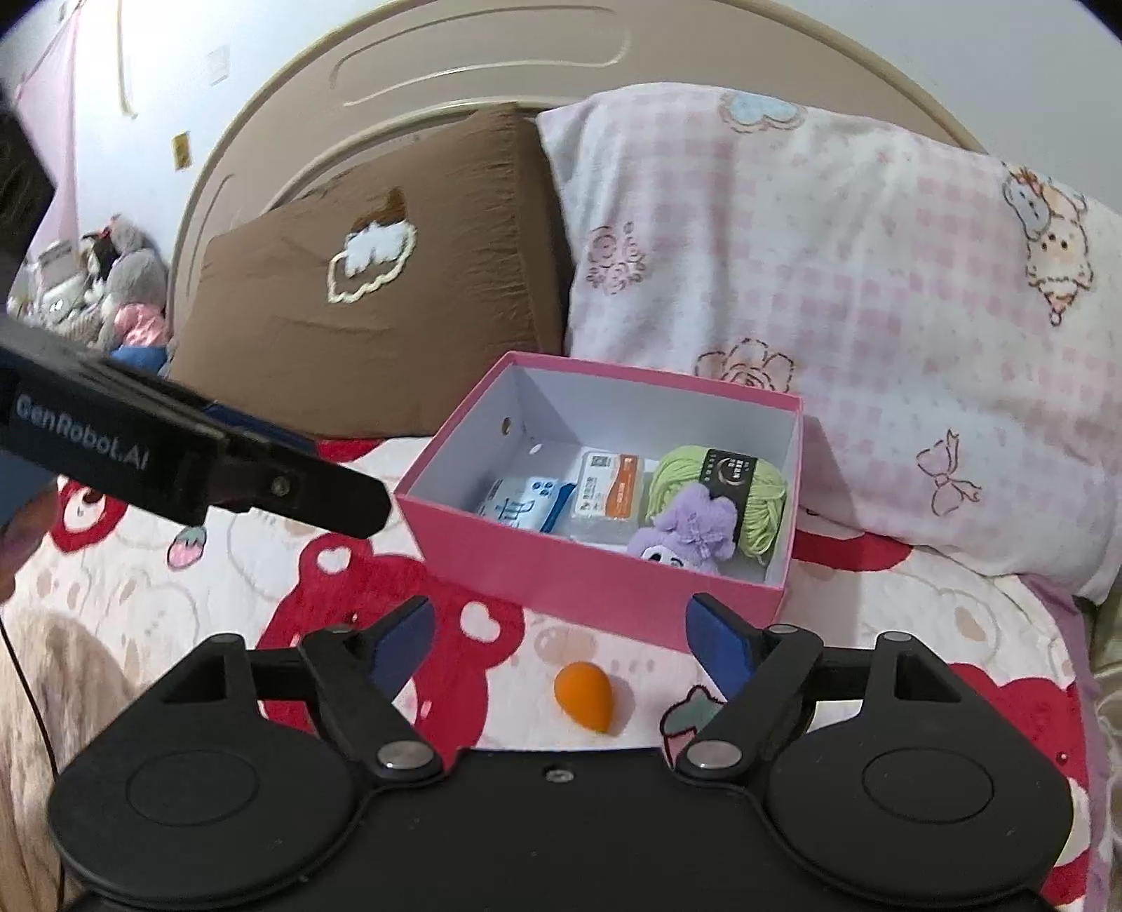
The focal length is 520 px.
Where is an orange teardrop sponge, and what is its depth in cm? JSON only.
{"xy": [583, 696], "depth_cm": 33.5}
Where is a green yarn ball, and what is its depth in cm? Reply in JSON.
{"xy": [729, 491], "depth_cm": 39.9}
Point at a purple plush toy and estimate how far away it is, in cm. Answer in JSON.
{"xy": [684, 532], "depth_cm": 38.5}
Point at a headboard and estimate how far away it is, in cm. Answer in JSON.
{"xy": [456, 76], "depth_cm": 46.9}
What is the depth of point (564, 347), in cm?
56.5
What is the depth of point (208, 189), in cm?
68.8
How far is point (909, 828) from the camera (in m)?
0.037
